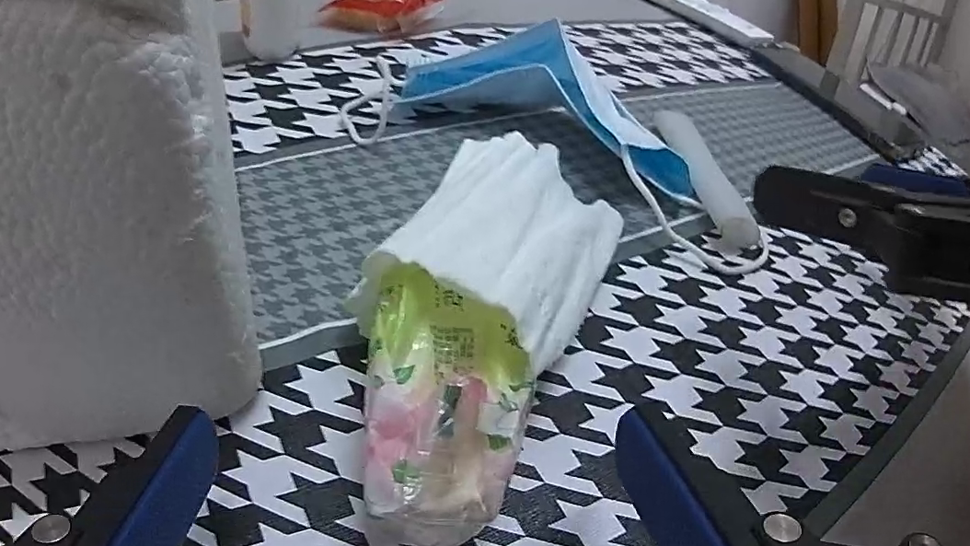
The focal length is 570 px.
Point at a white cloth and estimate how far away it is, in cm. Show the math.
Location: (504, 230)
Opposite edges: (412, 217), (590, 303)
Span in the image = √((590 − 412)² + (303 − 217)²) = 198 px
True span ≈ 5.8 cm
Distance = focal length × true span / span in the image = 570 × 5.8 / 198 = 16.7 cm
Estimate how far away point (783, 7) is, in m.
1.79
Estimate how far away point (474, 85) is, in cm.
27.0
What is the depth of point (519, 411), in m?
0.12
